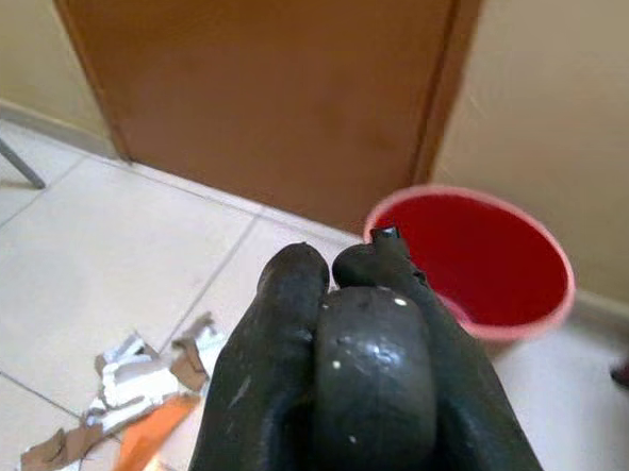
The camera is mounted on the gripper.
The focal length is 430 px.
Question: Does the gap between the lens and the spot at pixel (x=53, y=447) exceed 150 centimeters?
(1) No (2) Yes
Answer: 1

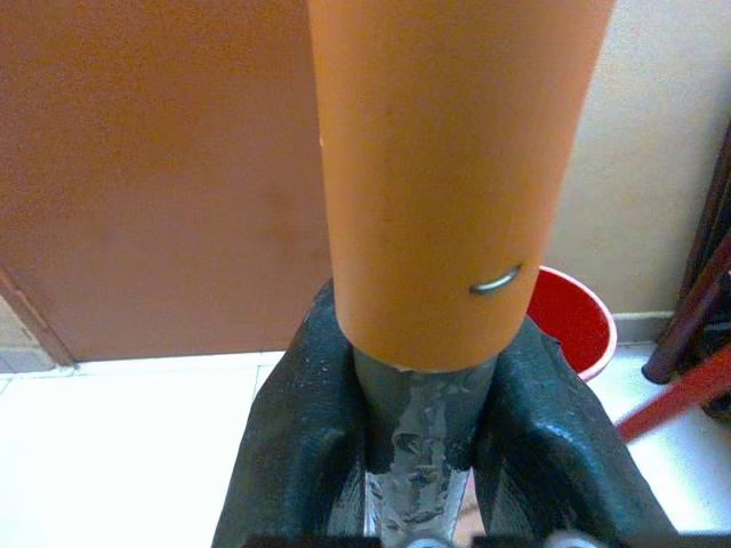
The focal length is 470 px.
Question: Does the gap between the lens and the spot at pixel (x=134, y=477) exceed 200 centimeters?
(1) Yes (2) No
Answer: 2

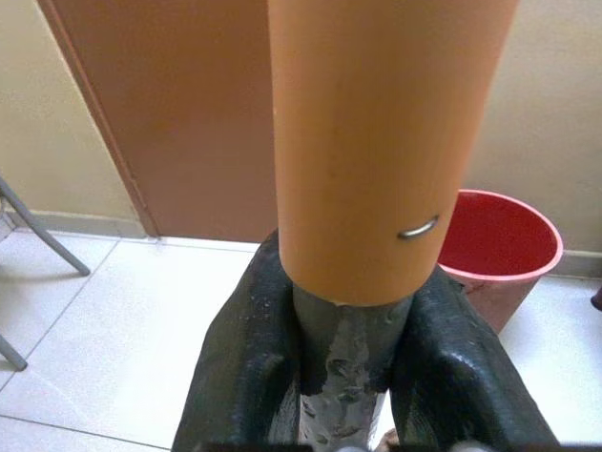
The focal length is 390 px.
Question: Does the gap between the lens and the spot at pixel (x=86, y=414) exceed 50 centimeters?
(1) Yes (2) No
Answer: 1

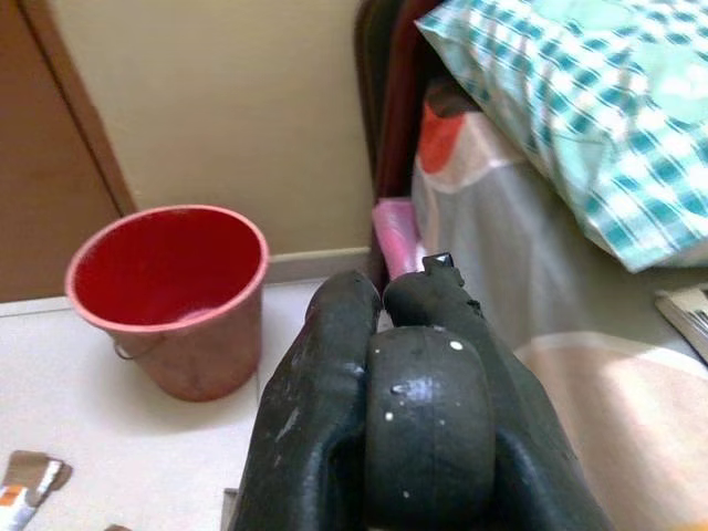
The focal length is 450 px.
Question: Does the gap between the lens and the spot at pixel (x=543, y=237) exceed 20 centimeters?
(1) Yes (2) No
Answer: 1

